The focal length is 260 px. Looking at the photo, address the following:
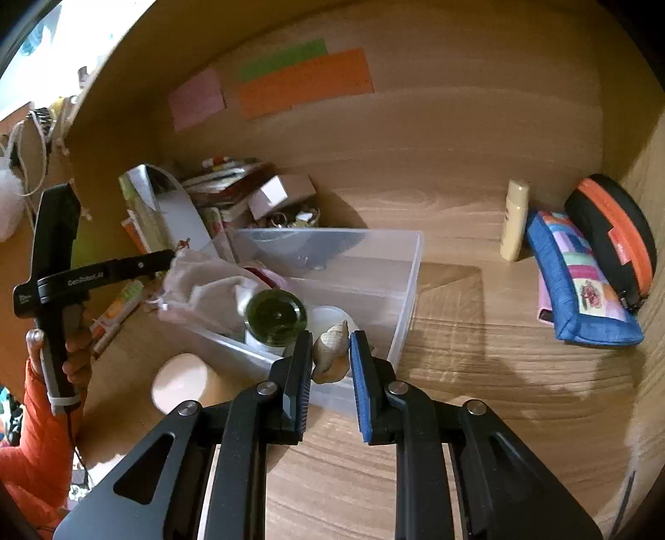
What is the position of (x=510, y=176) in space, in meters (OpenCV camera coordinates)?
(0.228, -0.126, 0.245)

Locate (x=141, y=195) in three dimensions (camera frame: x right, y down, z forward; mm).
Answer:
(-298, -130, 315)

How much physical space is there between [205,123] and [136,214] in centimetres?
19.7

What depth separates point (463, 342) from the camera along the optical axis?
0.674 feet

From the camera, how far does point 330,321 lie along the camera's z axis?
19.9cm

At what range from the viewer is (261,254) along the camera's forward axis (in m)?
0.342

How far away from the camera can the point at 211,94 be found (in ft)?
1.040

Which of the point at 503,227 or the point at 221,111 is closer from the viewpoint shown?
the point at 503,227

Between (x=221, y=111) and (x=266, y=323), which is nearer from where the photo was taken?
(x=266, y=323)

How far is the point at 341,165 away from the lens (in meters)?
0.335

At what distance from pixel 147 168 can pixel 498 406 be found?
17.32 inches

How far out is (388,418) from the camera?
67mm

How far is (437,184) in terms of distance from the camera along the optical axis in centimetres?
29.8

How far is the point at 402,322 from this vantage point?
0.154 m

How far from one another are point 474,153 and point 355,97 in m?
0.162

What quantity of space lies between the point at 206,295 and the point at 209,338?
3.3 centimetres

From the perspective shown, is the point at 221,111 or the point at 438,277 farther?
the point at 221,111
